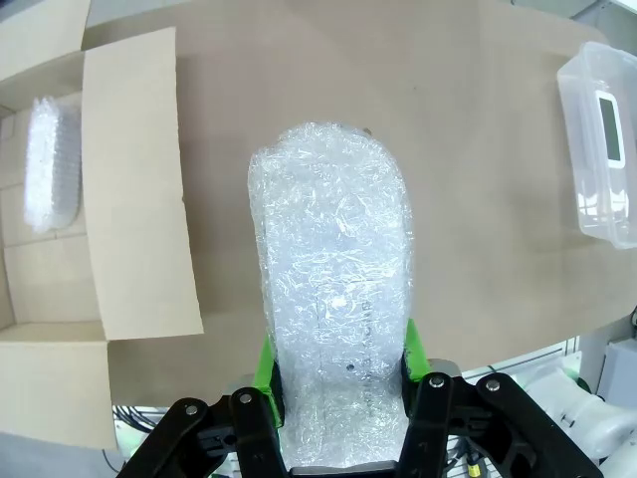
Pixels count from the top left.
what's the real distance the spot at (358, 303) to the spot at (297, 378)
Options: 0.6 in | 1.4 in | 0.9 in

1.4 in

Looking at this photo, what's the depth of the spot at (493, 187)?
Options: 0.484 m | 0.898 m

0.484 m

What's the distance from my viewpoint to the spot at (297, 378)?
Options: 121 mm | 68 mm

121 mm

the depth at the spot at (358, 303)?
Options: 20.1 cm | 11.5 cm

11.5 cm

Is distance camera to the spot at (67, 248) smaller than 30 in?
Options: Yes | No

Yes

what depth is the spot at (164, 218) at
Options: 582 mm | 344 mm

344 mm

